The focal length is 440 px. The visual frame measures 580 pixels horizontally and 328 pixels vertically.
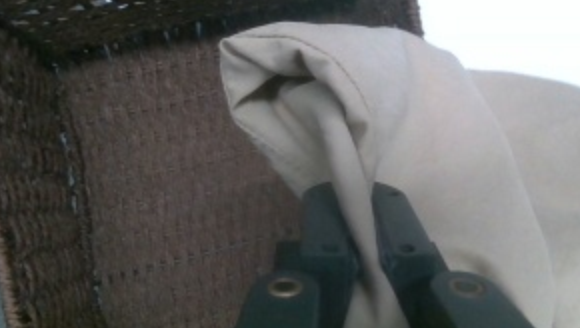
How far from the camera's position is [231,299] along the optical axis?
0.352 metres

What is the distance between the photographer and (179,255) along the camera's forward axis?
352mm

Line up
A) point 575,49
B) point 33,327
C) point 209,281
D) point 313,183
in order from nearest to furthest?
point 313,183 → point 33,327 → point 209,281 → point 575,49

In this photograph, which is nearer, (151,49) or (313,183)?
(313,183)

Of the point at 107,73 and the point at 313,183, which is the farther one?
the point at 107,73

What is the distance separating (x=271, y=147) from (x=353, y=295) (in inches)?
2.57

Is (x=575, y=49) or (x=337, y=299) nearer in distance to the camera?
(x=337, y=299)

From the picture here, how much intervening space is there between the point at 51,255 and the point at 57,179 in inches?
2.42

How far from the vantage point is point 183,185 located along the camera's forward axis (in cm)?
35.6

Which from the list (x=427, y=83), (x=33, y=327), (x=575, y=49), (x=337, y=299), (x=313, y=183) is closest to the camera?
(x=337, y=299)

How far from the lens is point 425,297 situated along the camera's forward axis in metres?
0.070

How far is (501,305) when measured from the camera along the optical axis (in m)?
0.065

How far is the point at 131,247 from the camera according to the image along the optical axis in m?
0.350

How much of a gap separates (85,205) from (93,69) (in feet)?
0.357

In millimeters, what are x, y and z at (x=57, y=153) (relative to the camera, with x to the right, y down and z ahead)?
(-172, -8, 329)

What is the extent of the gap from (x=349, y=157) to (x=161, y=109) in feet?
0.959

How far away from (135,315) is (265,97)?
0.278 meters

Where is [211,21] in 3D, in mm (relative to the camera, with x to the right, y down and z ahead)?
(-64, -116, 365)

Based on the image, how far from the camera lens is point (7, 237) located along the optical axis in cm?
24.0

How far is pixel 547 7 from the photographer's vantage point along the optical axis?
397 mm

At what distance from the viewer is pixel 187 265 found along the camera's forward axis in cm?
35.2

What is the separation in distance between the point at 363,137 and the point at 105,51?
0.318m

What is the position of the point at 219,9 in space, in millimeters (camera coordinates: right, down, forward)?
(-55, -121, 351)
